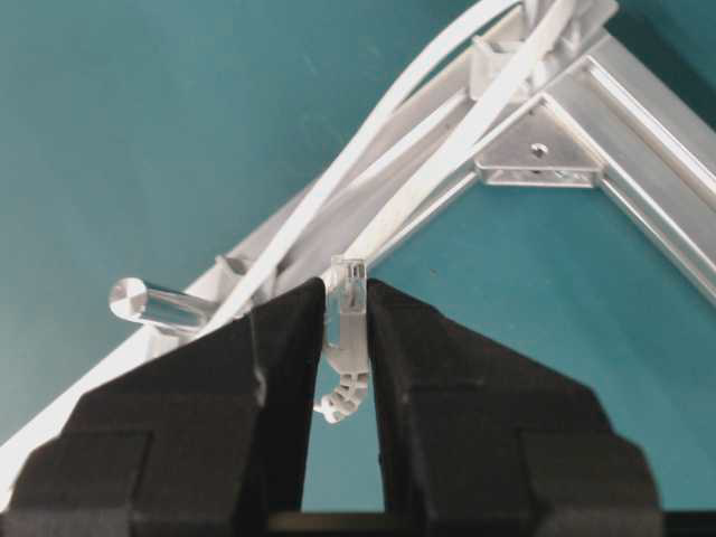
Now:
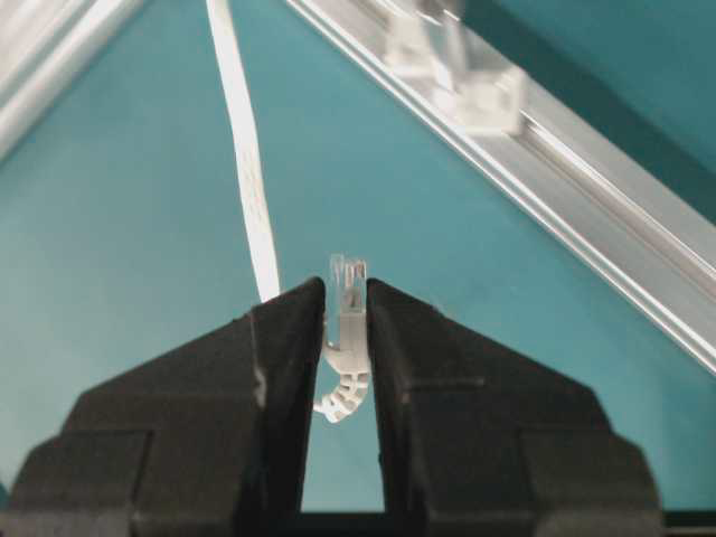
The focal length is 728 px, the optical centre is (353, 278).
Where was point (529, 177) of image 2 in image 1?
out of view
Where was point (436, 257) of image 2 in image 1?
out of view
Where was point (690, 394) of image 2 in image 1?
out of view
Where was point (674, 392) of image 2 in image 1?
out of view
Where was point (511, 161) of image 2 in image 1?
out of view
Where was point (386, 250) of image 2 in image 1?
out of view
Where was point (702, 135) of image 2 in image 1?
out of view
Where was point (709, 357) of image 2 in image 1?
out of view
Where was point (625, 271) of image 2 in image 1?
out of view
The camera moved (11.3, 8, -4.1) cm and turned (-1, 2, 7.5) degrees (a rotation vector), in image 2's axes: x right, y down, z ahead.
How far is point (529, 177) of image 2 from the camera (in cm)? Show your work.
Same point in image 1: out of view, so can't triangulate
Depth ≈ 23.8 cm
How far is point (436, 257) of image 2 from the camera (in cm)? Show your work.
Same point in image 1: out of view, so can't triangulate
Depth ≈ 26.6 cm
